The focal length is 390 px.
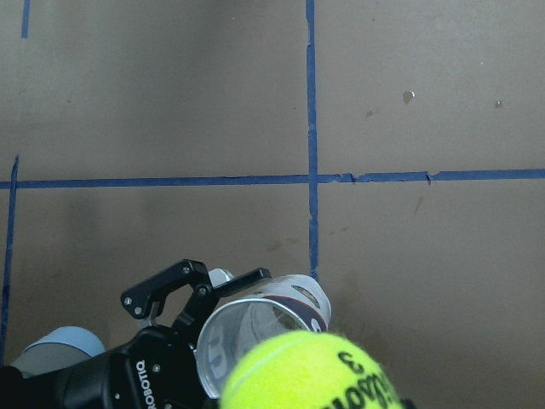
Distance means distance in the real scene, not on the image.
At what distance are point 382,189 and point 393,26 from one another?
0.623 ft

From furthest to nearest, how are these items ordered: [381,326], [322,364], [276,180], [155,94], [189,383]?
[155,94] → [276,180] → [381,326] → [189,383] → [322,364]

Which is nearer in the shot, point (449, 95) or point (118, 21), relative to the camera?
point (449, 95)

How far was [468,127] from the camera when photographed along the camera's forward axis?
0.430 metres

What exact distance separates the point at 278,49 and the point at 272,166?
0.143 meters

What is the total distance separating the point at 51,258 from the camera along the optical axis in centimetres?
50.4

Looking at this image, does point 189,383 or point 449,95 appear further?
point 449,95

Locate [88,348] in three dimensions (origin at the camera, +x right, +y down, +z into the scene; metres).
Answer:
(-0.192, 0.151, 0.407)

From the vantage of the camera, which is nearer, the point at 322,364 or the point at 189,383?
the point at 322,364

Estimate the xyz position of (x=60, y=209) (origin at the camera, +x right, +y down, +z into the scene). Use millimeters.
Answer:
(-275, 8, 508)

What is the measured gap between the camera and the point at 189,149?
0.485m

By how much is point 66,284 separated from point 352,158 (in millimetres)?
386

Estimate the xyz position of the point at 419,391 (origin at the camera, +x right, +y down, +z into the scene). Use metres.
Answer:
(0.153, 0.198, 0.413)

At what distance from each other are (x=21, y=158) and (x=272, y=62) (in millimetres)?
357

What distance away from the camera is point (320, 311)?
12.37 inches

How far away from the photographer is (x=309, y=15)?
47.4cm

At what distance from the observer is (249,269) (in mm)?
459

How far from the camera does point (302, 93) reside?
46.6 cm

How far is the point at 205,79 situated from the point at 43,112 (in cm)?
23.0

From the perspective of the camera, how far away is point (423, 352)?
0.416m

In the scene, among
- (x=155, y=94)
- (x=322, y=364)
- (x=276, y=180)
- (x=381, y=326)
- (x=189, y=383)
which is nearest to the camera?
(x=322, y=364)

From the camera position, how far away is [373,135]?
447 millimetres

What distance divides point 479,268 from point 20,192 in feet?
1.862
